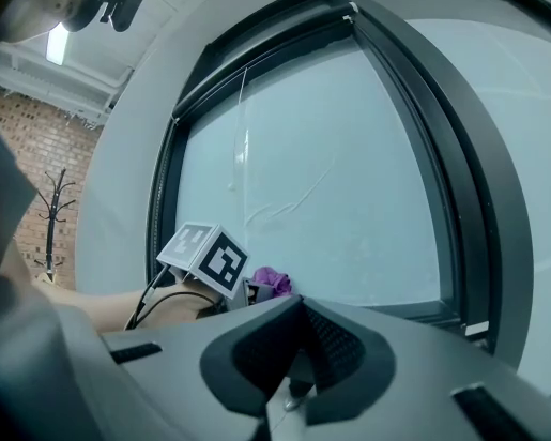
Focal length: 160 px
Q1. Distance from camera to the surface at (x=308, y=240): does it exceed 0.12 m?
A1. yep

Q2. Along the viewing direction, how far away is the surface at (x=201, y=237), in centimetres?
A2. 18.2 cm

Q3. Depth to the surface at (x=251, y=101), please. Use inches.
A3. 18.7 in

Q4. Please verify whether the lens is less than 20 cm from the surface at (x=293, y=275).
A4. nope

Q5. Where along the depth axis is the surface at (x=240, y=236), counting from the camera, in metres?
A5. 0.403 m

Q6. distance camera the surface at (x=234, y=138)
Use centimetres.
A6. 48.2 cm

